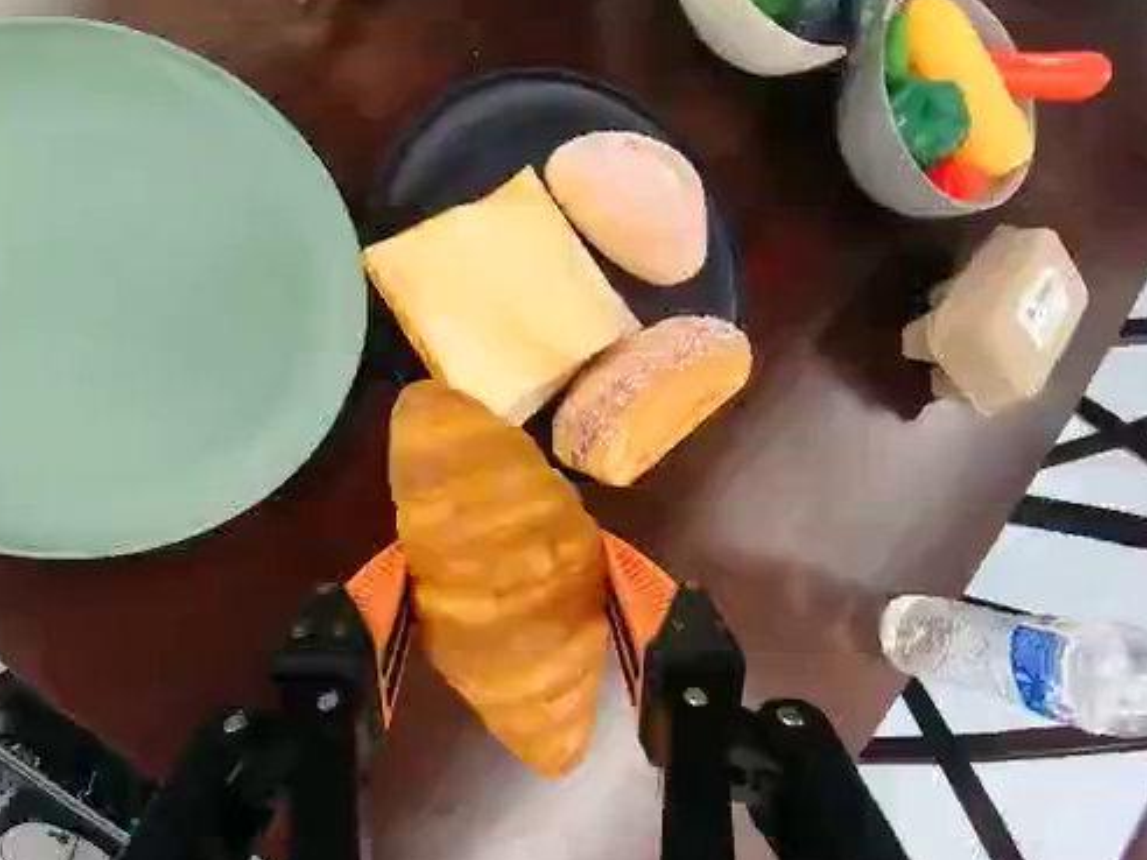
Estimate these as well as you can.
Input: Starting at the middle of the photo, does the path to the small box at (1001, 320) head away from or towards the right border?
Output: Towards
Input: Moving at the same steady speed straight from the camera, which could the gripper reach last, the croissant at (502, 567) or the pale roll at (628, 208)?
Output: The pale roll
